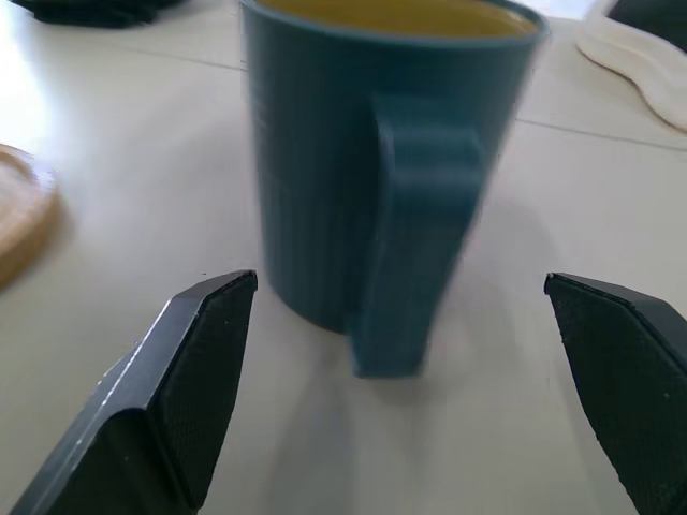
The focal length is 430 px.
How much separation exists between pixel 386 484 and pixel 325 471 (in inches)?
0.58

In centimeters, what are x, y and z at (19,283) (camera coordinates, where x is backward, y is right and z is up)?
(-13.8, -10.5, -0.9)

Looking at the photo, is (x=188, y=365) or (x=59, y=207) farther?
(x=59, y=207)

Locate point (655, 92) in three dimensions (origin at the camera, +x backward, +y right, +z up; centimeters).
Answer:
(-28.3, 21.5, 11.1)

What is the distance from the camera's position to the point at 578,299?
88 mm

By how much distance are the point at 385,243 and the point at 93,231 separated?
0.13 m

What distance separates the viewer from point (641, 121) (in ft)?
0.96

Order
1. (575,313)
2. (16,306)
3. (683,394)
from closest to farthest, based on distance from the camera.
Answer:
(683,394) < (575,313) < (16,306)

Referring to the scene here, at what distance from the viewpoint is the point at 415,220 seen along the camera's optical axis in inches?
3.04

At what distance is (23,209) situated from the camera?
0.15 metres

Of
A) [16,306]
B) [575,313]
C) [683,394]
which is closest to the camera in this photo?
[683,394]

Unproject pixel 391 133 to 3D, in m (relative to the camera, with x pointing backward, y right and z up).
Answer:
(-0.076, 0.010, 0.022)

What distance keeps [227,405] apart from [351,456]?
0.04 meters

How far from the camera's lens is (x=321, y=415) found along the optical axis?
0.359 feet

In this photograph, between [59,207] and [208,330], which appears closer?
[208,330]

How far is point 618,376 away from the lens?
7.4 cm

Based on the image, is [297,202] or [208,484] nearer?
[208,484]

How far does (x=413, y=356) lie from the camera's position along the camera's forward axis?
0.354ft

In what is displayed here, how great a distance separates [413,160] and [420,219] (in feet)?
0.04

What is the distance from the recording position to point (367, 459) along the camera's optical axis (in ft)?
0.34

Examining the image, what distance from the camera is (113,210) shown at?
16.7cm

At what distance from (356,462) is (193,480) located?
48 millimetres

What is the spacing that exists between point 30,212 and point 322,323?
0.12 meters
